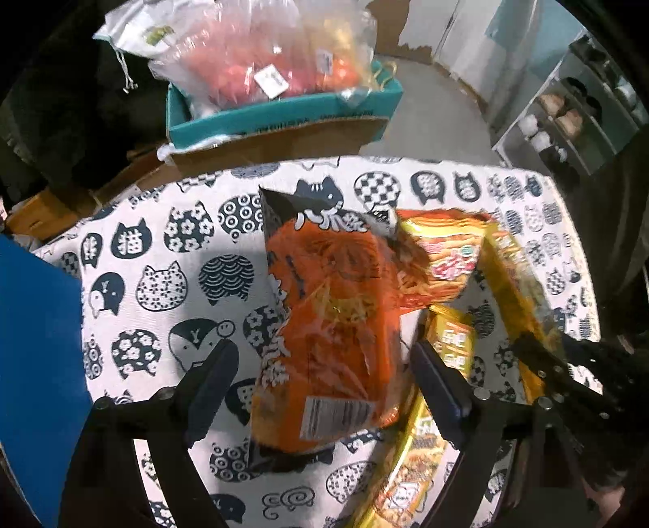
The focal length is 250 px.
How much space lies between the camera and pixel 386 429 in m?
0.158

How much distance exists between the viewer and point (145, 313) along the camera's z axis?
14.4cm

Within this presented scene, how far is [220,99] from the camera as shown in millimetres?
227

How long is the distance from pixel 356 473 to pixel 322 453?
3.4 centimetres

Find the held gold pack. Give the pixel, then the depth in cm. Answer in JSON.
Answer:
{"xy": [515, 284], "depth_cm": 14.8}

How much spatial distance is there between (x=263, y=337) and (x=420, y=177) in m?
0.189

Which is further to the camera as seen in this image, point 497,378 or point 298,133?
point 298,133

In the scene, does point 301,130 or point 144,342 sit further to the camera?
point 301,130

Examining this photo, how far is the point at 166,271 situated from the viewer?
0.157 meters

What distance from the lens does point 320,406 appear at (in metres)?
0.103

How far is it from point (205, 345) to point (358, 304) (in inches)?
4.34

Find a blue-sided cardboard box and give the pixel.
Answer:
(37, 366)

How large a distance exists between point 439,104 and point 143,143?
124.2 centimetres

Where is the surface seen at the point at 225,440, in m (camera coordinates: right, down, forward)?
(-0.067, 0.115, 0.134)

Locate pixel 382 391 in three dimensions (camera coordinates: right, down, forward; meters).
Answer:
(0.027, 0.053, 0.102)

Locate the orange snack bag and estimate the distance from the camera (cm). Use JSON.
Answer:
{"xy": [329, 325], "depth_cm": 11.0}

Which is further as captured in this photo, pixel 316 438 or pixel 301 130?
pixel 301 130

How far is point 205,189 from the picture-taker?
6.70 inches

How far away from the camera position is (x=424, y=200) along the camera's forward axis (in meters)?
0.203

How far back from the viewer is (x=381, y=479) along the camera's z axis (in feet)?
0.405

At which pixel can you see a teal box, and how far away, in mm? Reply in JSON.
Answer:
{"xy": [284, 114], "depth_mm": 272}
